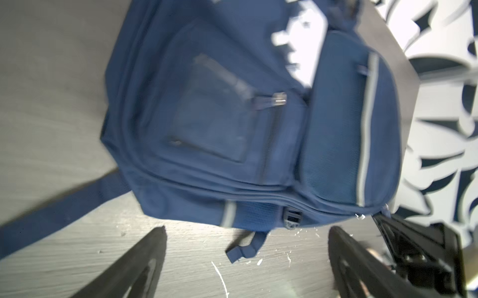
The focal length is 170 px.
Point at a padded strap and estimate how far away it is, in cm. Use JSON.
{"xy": [50, 214], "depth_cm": 15.9}
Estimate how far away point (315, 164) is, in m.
0.220
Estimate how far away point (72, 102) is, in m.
0.160
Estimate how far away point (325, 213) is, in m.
0.231
